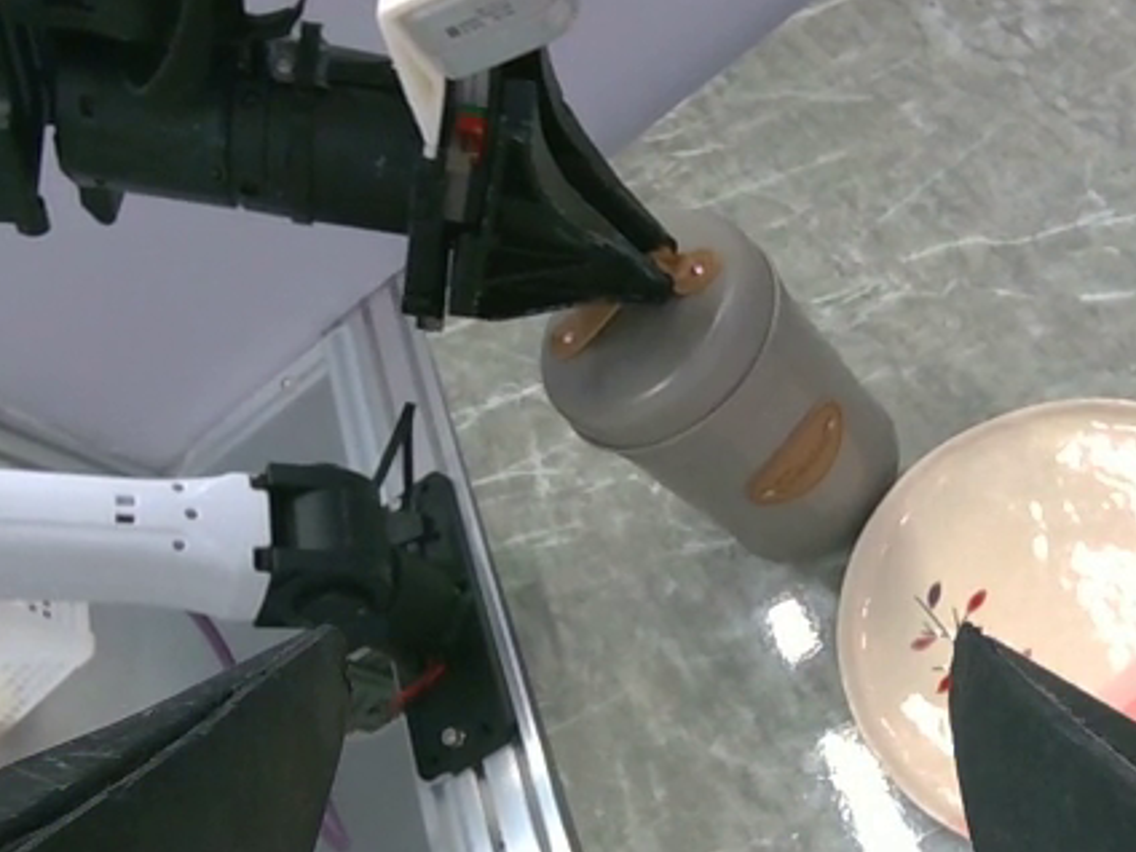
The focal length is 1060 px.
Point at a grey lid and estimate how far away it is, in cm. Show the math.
Pixel: (663, 368)
Edges: (569, 422), (760, 250)
Size in pixels = √((760 - 569)² + (422 - 250)²) = 257 px
True size ≈ 10.6 cm
Depth = focal length × true size / size in pixels = 1060 × 10.6 / 257 = 43.7 cm
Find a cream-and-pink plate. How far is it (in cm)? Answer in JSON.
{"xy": [1107, 537], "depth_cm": 47.0}
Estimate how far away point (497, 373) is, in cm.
72.2
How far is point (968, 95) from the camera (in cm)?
60.3
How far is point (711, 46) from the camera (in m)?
0.730
